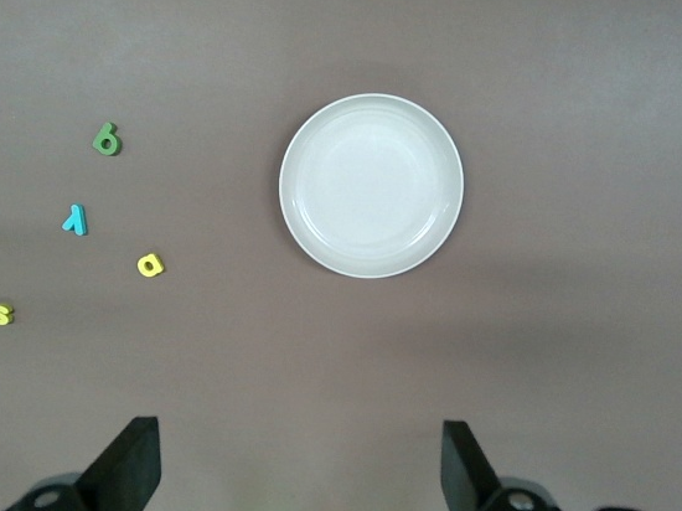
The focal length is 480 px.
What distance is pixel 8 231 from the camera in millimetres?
547

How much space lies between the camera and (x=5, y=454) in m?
0.62

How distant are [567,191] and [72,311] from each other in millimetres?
599

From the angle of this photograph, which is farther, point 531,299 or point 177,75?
point 531,299

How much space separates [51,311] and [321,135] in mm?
387

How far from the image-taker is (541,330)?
0.58 m

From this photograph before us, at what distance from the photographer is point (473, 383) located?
1.972 ft

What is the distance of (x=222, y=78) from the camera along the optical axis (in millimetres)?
512

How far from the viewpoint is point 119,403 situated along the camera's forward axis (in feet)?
1.98

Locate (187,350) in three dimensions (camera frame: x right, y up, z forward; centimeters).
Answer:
(-18.8, -11.6, 58.6)

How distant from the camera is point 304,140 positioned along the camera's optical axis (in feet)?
1.68

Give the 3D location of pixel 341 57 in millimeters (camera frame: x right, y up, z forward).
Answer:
(1, 210, 508)

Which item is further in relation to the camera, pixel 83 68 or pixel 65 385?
pixel 65 385

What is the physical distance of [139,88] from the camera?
20.17 inches

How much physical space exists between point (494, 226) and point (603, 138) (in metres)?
0.15

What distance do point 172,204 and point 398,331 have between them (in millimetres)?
304

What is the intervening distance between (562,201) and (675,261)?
160mm

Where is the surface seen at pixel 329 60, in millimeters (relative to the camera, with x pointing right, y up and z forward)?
(-13, 208, 509)

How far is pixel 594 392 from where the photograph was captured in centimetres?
60.6

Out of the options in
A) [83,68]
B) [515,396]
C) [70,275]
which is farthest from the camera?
[515,396]

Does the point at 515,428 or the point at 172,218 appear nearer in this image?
the point at 172,218

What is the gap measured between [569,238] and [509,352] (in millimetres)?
155

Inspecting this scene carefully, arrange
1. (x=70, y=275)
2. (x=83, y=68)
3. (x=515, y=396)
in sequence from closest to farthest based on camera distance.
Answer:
(x=83, y=68) → (x=70, y=275) → (x=515, y=396)
